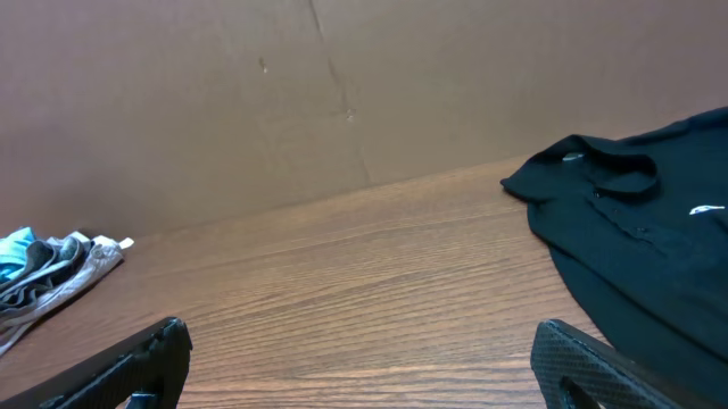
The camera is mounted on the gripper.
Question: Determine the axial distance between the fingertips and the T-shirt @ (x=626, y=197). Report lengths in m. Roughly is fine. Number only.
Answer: 0.28

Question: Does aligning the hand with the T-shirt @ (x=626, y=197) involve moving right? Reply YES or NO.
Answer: YES.

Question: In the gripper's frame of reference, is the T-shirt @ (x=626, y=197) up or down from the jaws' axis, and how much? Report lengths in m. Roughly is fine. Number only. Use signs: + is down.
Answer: 0.08

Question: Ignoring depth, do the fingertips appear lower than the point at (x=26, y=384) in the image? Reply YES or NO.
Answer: NO.

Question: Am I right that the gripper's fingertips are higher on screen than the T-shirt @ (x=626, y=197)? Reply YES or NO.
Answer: NO.

